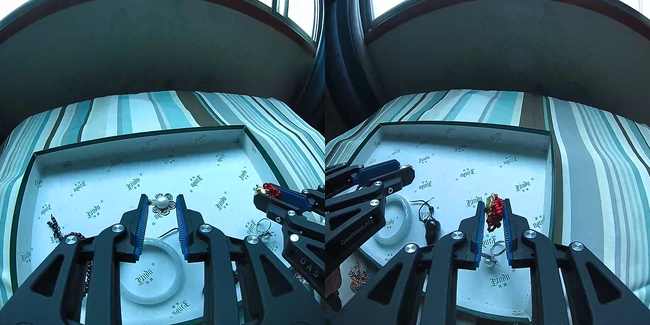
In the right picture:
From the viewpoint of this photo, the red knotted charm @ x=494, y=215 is 10.9 cm away.
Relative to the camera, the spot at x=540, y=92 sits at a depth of 55.9 cm.
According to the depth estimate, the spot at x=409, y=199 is 17.8 cm from the camera.
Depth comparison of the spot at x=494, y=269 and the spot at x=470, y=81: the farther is the spot at x=470, y=81.
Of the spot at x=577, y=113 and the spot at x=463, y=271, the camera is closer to the spot at x=463, y=271.
